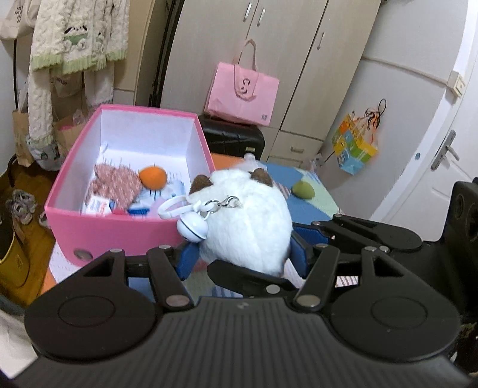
[request] Relative to the camera, where is the white plush toy? Axes are x right, y down, z forward; units are inches.
[reply] (0.2, 1.1, 4.7)
